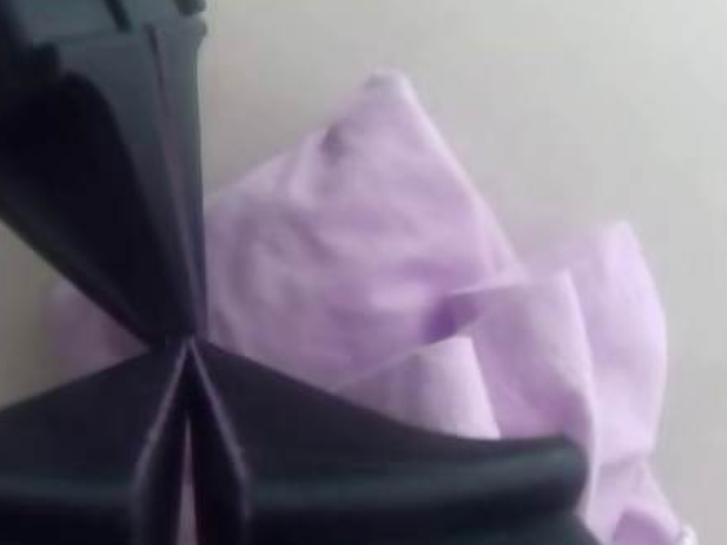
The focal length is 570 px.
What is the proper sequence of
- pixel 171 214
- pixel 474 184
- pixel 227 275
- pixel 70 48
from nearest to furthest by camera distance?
pixel 70 48, pixel 171 214, pixel 227 275, pixel 474 184

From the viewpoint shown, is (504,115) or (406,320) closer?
(406,320)

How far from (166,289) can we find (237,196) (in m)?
0.033

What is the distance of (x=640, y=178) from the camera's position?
0.184 m

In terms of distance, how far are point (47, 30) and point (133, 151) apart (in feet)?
0.094

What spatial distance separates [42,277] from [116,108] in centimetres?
13.6

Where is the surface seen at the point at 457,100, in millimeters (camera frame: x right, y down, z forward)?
(36, -59, 194)

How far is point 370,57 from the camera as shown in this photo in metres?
0.199

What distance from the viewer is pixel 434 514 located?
0.044 meters

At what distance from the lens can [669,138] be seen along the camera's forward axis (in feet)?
0.608

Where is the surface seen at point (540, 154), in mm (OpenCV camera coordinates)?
(63, -38, 189)

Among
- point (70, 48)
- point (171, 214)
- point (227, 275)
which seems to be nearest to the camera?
point (70, 48)

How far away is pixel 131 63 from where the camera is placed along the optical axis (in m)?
0.096

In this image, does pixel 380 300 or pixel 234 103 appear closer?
pixel 380 300

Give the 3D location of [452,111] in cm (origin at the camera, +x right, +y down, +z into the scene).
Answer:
(3.3, -5.5, 19.4)

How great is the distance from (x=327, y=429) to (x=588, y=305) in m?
0.105

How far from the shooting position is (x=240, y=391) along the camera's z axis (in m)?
0.071

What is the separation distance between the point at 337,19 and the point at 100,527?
0.668 ft

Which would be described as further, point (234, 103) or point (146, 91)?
point (234, 103)

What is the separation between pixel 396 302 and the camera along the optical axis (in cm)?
12.9

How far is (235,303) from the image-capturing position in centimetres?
13.2

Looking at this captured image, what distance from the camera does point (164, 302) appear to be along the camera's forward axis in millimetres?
117

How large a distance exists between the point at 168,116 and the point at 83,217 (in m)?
0.029
